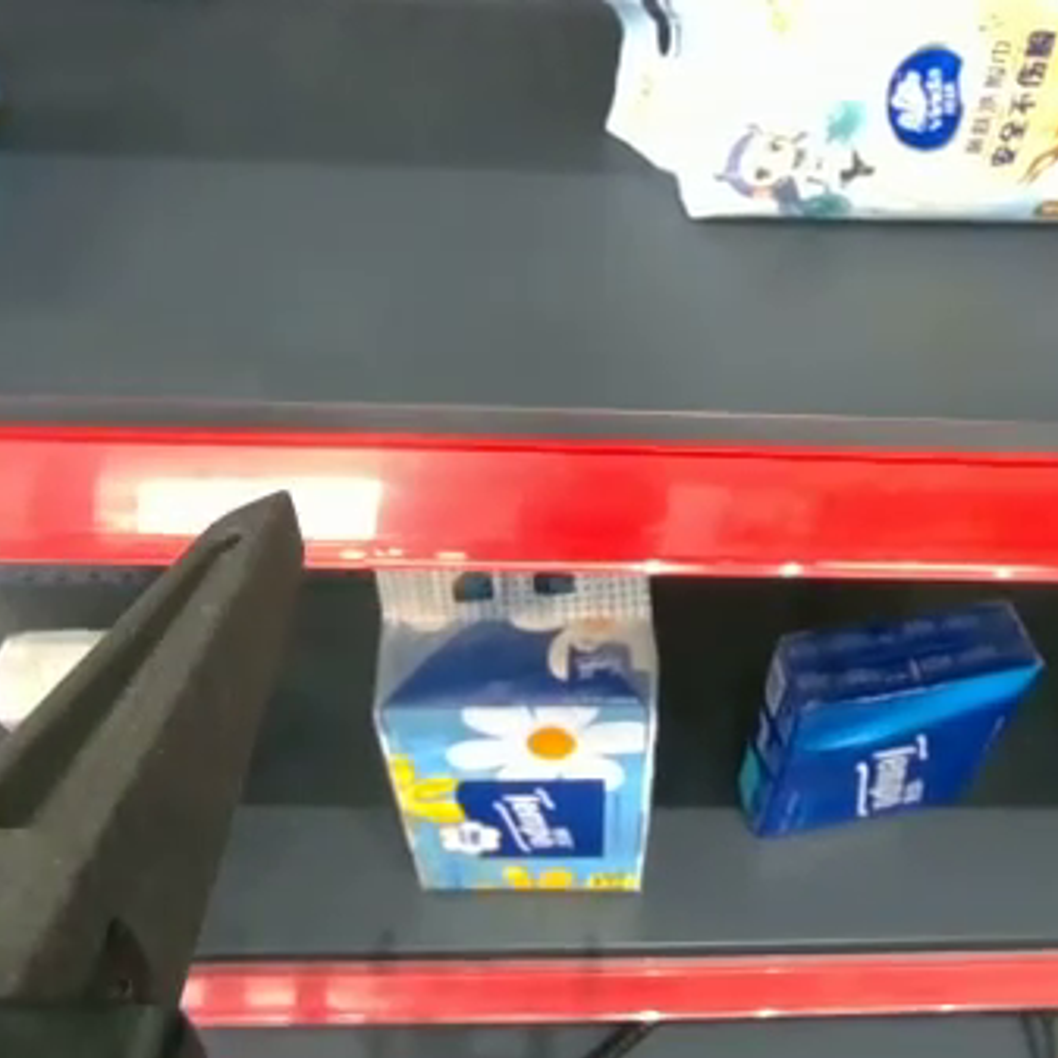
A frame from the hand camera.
Going by the image alone, is the white tissue cube located at (516, 770) on the right or the left of the blue pack located at (880, 720)?

left

With the gripper camera view in mind, would the blue pack located at (880, 720) be wider than 0.39 m? Answer yes or no.

no

